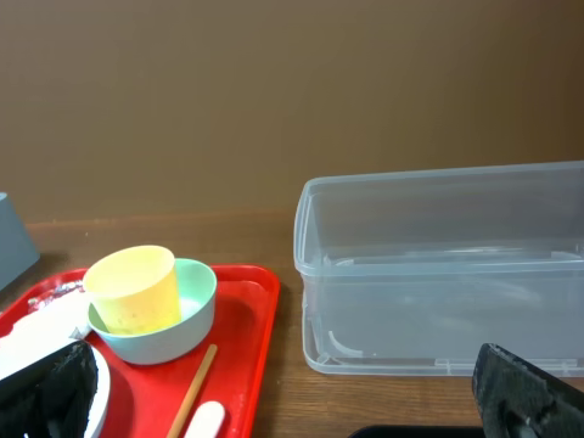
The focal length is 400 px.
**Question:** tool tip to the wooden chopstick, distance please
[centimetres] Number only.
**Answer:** 25.7

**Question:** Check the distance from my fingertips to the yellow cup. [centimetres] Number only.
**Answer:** 28.2

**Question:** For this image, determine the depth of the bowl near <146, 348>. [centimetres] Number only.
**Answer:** 32.4

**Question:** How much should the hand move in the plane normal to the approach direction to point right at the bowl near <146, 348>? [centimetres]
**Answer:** left by 11.5 and down by 16.2

